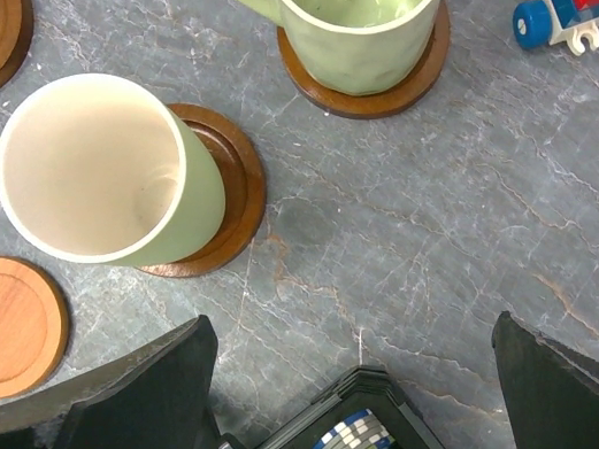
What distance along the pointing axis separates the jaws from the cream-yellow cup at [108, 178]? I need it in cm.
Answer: 13.6
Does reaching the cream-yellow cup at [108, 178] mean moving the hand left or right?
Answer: left
